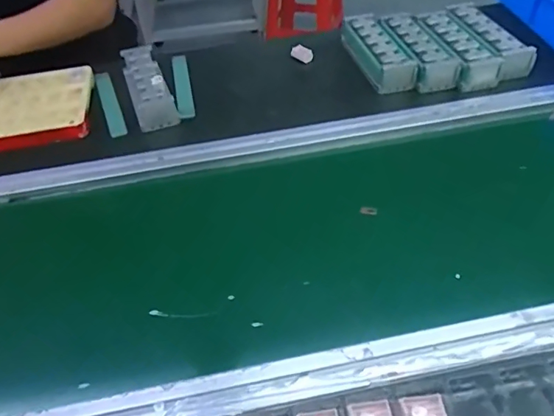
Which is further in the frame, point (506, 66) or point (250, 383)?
point (506, 66)

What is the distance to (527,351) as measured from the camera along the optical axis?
1.379 ft

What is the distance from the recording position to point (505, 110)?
0.711 m

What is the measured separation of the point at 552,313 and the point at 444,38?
49.0 cm

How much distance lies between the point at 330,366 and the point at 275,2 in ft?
7.102

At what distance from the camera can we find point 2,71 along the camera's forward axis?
854 mm

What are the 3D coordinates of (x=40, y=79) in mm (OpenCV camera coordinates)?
(-391, -213, 782)

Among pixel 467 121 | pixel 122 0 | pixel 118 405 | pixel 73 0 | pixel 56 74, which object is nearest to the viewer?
pixel 118 405

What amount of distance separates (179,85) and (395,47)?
0.354 m

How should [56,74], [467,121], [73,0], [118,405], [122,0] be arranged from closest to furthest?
1. [118,405]
2. [467,121]
3. [56,74]
4. [73,0]
5. [122,0]

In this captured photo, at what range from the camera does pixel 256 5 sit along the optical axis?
269.9cm

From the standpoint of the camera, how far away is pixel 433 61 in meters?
0.732

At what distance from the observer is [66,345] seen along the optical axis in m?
0.828

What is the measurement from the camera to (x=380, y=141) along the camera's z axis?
699mm

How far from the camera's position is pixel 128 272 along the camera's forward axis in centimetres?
81.2

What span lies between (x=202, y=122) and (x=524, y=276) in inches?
29.96

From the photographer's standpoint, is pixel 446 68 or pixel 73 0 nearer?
pixel 446 68

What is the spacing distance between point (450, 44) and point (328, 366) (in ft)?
1.857

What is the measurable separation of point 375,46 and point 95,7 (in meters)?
0.556

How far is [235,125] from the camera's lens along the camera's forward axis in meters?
0.777

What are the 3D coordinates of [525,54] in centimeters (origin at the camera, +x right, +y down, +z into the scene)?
(37.5, -23.2, 73.5)

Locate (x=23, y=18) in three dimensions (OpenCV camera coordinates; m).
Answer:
(-0.433, -0.322, 0.805)
